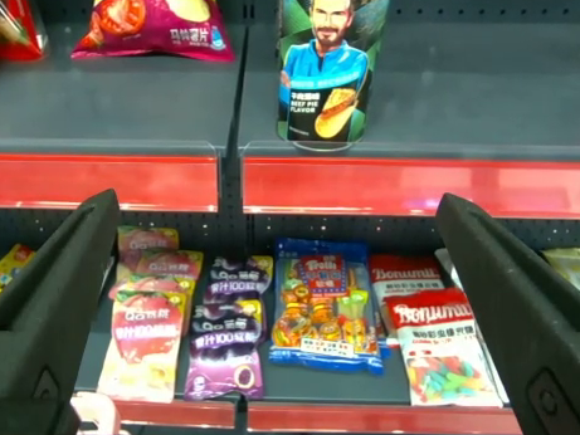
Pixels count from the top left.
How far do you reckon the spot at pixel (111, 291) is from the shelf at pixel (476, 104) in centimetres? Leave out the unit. 57.0
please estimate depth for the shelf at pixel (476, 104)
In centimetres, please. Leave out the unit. 34.7
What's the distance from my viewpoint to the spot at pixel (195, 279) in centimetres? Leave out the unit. 65.9
